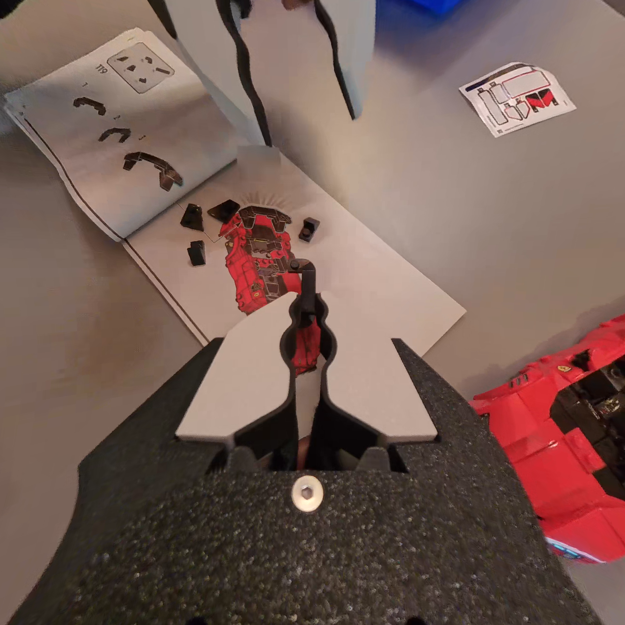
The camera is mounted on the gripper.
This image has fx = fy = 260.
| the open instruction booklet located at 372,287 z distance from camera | 16.1 centimetres. |
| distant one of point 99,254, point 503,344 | Point 99,254. |
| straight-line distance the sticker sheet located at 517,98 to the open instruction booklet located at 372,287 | 18.8 centimetres. |
